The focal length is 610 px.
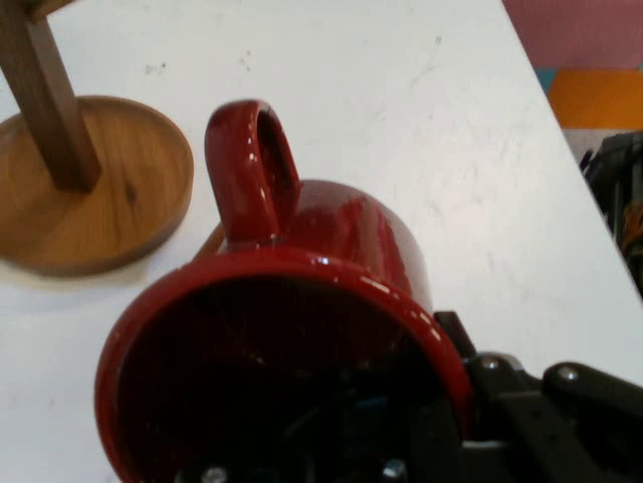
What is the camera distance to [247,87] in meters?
0.479

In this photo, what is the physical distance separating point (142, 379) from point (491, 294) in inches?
10.23

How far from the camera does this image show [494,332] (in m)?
0.352

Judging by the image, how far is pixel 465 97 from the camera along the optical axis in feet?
1.572

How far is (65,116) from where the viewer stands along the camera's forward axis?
0.335 metres

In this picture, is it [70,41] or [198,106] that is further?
[70,41]

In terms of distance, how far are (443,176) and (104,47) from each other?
0.298 metres

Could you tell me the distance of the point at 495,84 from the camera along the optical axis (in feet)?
1.609

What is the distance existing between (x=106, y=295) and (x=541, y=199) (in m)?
0.287

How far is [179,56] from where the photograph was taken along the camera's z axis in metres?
0.500

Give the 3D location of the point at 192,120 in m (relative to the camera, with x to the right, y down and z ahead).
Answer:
(-0.097, -0.090, 0.454)

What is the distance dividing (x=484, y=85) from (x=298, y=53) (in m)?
0.153

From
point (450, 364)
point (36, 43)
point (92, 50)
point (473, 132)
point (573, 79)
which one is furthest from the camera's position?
point (573, 79)

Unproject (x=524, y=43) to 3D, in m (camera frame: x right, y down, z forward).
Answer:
(0.363, -0.353, 1.098)

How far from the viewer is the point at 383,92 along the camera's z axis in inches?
18.92

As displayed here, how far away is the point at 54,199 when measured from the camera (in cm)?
37.8

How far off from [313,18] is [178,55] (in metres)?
0.125

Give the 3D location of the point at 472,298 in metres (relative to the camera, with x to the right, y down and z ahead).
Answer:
(0.091, 0.035, 0.366)

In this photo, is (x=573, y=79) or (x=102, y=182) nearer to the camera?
(x=102, y=182)

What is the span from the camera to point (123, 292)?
35.9 cm

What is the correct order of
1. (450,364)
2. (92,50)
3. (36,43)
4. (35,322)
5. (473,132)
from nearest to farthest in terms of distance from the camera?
(450,364), (36,43), (35,322), (473,132), (92,50)

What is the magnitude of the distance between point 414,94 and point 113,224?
0.825 ft
